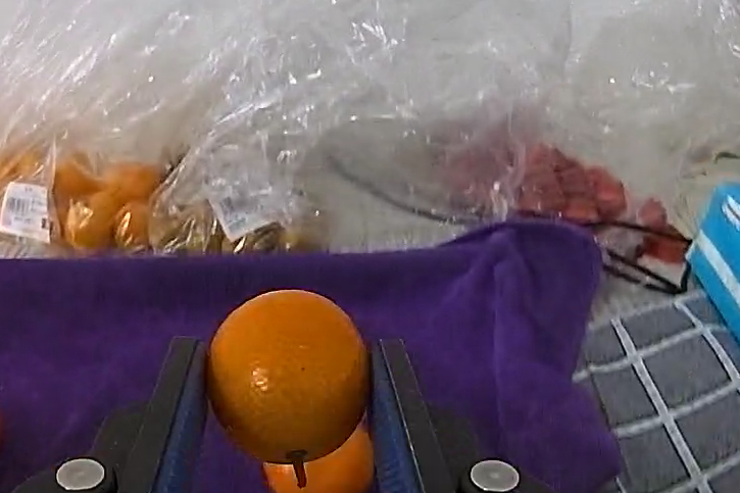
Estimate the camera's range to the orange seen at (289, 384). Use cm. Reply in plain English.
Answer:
Looks like 10.4 centimeters.
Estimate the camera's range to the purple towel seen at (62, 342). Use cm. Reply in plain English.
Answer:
Looks like 32.6 centimeters.
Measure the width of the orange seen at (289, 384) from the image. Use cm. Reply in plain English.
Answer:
2.8 centimeters or so.
